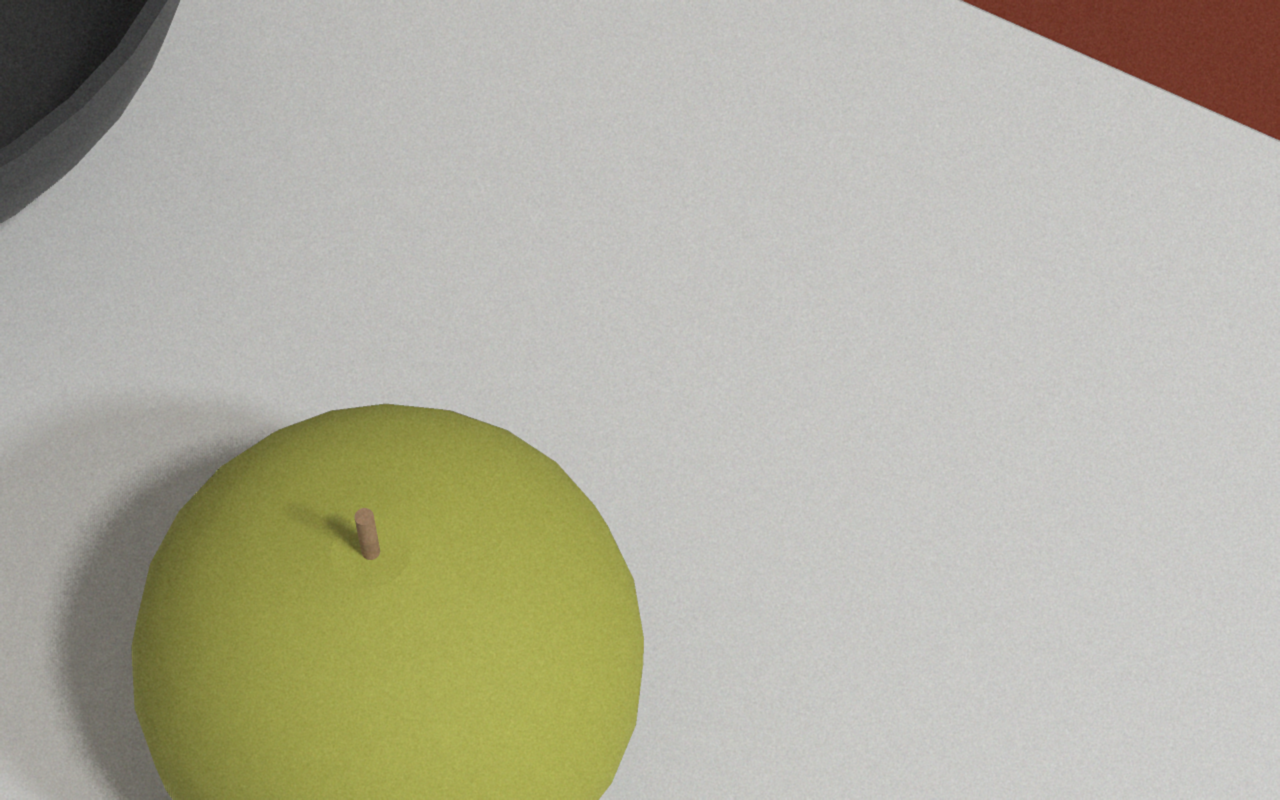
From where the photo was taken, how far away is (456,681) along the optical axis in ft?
1.018

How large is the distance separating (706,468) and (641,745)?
5.1 centimetres

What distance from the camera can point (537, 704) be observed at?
12.42 inches

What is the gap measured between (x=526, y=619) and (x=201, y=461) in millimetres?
103

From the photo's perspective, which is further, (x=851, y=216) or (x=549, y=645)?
(x=851, y=216)

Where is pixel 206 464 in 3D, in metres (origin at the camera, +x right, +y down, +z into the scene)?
(-0.073, 0.011, 0.398)

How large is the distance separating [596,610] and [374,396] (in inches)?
3.69

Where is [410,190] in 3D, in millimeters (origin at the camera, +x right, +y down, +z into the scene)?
(-41, -38, 426)

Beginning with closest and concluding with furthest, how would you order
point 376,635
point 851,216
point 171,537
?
point 376,635 → point 171,537 → point 851,216

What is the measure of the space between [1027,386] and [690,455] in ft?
0.196

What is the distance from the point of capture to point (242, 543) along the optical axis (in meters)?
0.319

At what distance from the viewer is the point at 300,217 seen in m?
0.423

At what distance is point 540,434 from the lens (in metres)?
0.401

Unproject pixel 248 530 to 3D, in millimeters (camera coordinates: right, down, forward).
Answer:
(-53, 18, 319)

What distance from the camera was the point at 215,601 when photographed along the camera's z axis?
1.038 feet

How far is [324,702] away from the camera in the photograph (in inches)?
12.15

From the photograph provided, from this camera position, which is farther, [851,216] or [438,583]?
[851,216]

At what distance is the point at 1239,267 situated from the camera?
420mm

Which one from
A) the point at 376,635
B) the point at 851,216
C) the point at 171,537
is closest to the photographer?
the point at 376,635

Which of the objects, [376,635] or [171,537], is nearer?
[376,635]

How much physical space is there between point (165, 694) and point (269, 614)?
0.070ft

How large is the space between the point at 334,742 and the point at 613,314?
126 millimetres

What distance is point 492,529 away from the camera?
319mm
